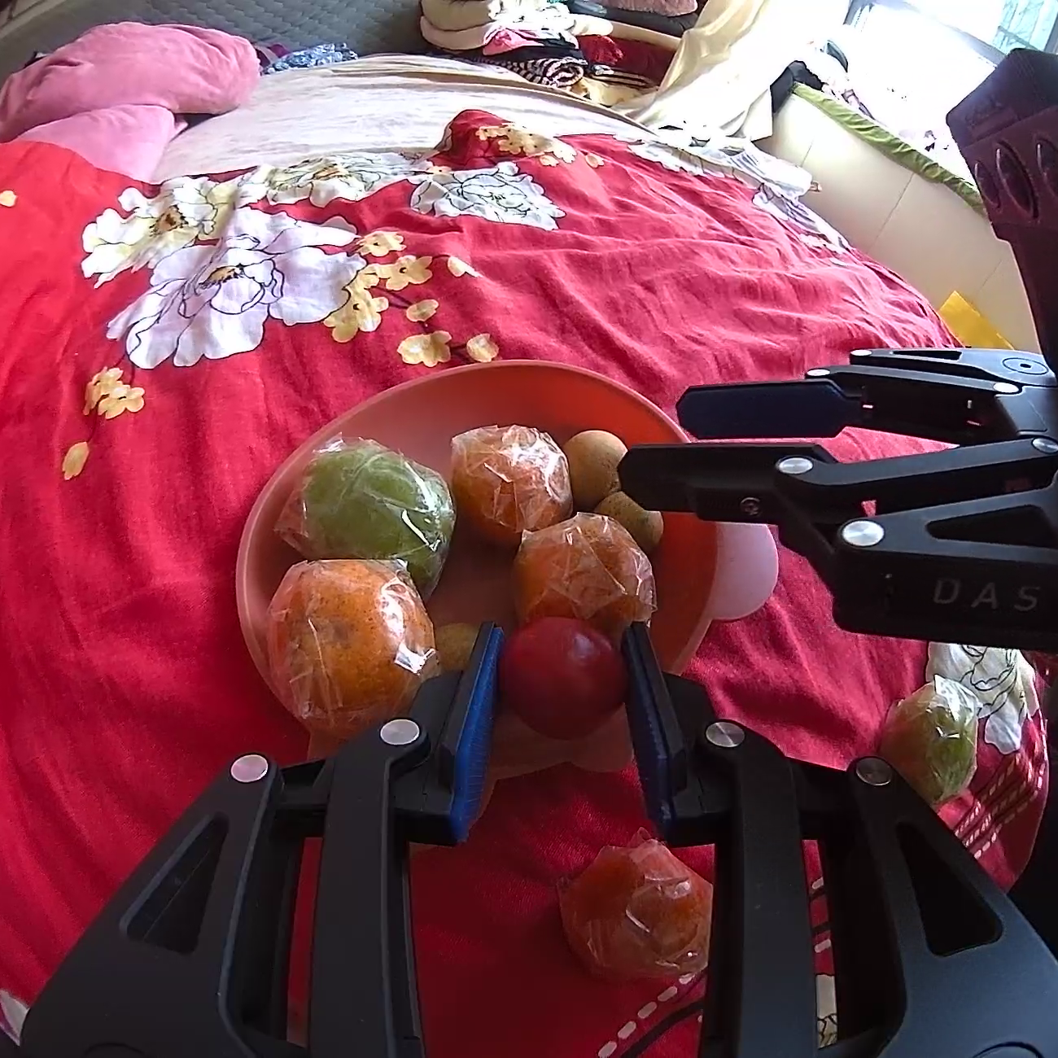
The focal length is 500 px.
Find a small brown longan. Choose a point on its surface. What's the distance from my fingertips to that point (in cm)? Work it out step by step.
Where the fingertips would meet: at (558, 651), depth: about 13.1 cm
Small brown longan: at (593, 453), depth: about 16.6 cm
Forward = object depth - fingertip depth = 16.6 - 13.1 = 3.5 cm
Right of the fingertips: about 1.2 cm
Down from the fingertips: about -5.7 cm
Straight-line distance = sqrt(forward^2 + right^2 + down^2) = sqrt(3.5^2 + 1.2^2 + (-5.7)^2) = 6.8 cm
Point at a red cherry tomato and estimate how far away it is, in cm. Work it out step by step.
Pixel: (561, 677)
Opposite edges: (511, 635), (608, 715)
Size in pixels = sqrt((608 - 511)^2 + (715 - 635)^2) = 126 px
True size: about 2.8 cm
Distance from the camera = focal length * true size / size in pixels = 500 * 2.8 / 126 = 11.1 cm
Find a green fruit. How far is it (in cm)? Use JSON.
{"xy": [372, 501], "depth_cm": 12.8}
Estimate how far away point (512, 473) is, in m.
0.145
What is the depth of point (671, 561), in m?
0.158
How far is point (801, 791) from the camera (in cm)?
6.7
